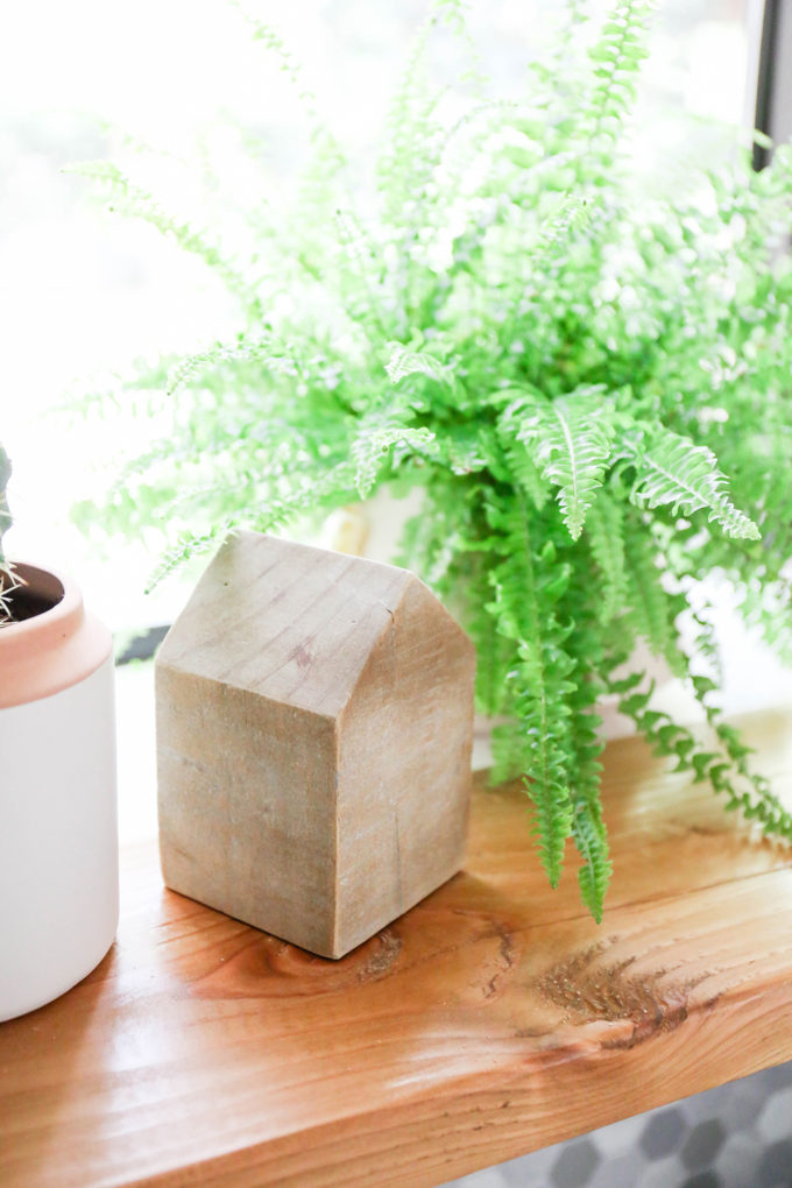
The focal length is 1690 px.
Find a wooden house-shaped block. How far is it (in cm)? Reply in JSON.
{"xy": [313, 743], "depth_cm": 51.6}
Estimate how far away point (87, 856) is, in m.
0.517
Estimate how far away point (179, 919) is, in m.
0.568
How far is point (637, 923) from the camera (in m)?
0.574
